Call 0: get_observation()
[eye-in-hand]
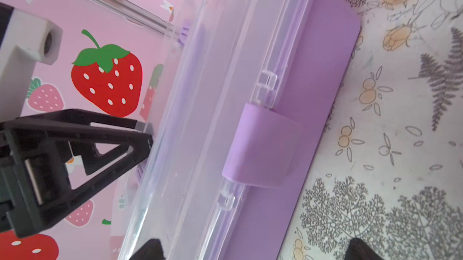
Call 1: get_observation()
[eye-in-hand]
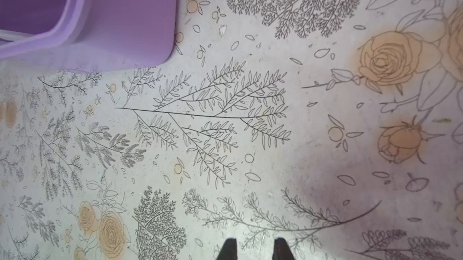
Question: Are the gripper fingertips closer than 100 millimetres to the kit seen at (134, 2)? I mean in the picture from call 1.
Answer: No.

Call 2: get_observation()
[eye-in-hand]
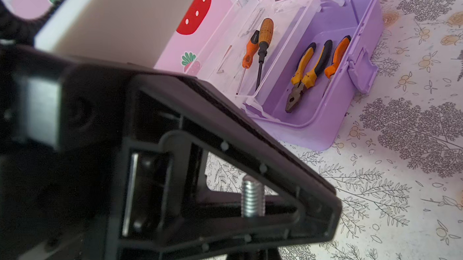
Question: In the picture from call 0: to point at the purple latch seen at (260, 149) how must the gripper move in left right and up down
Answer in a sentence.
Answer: Move 6 millimetres to the right and 8 millimetres up to align with the purple latch seen at (260, 149).

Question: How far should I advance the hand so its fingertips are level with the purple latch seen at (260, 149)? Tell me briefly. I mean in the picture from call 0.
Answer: 65 millimetres or so.

